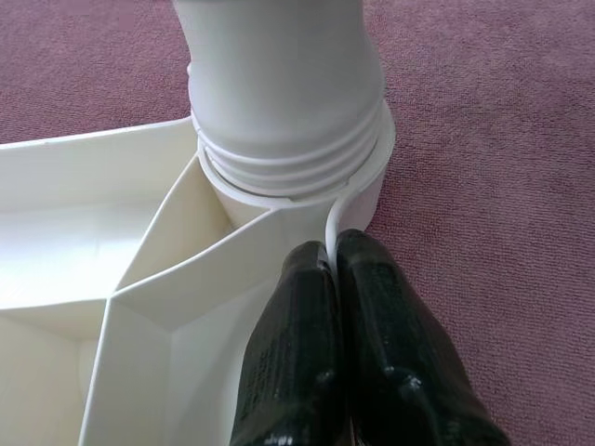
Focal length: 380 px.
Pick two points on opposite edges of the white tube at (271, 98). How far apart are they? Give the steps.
True span ~ 5.4 cm
Endpoints: (191, 98), (381, 98)
Span in the image = 381 - 191 = 190 px
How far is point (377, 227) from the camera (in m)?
0.162
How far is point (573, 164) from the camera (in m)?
0.166
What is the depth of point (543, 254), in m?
0.147
